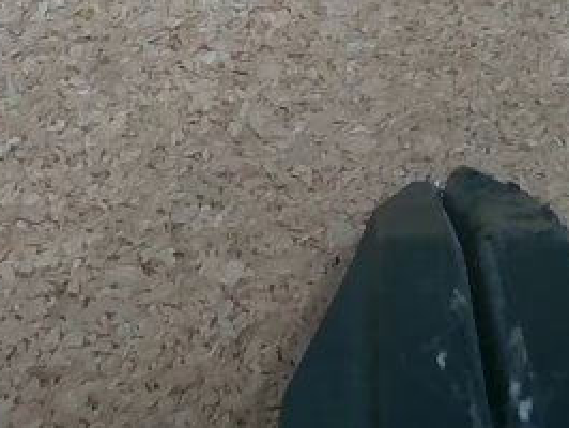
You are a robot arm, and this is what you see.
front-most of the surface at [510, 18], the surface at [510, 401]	the surface at [510, 401]
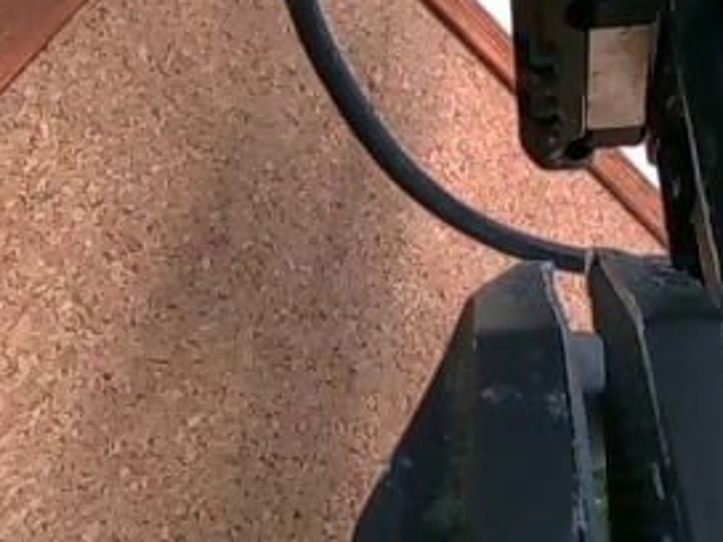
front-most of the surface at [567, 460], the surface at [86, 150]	the surface at [567, 460]
